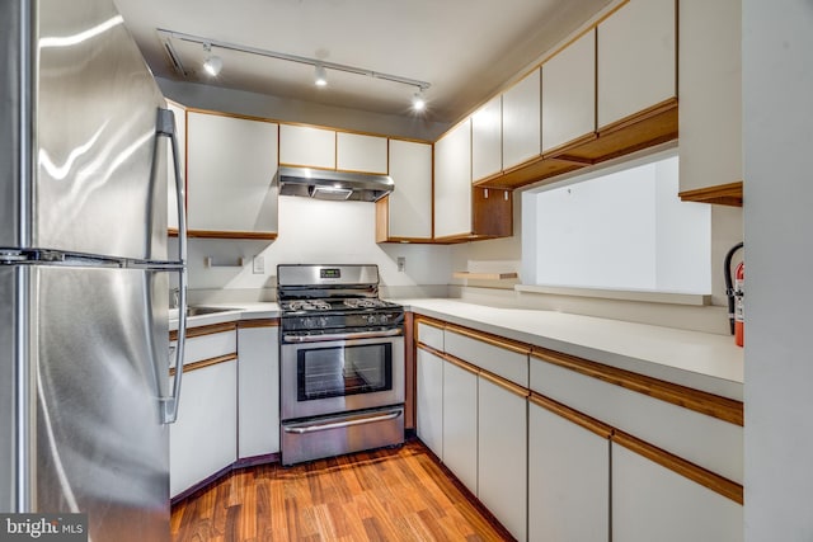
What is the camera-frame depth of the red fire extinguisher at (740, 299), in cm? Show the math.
Opposite edges: (739, 263), (739, 346)
Real size across the line of sight ≈ 26.7 cm
Size in the image = 346 - 263 = 83 px
Focal length ≈ 380 px
Distance from the camera = focal length * real size / size in the image = 380 * 26.7 / 83 = 122.2 cm
